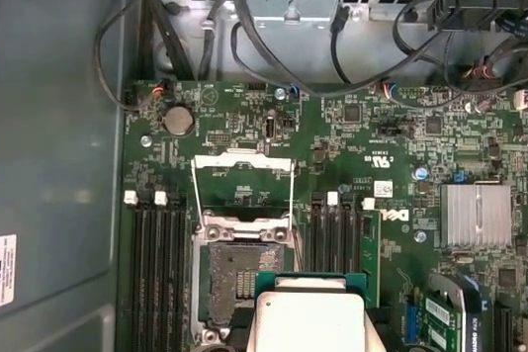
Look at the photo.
Drag the silver heatsink horizontally toward the nearest side edge of the frame. Which of its sides is at the back, left or right?
Answer: left
If the photo were rotated a quarter turn clockwise, would the silver heatsink end up nearer the top or bottom?
Answer: bottom
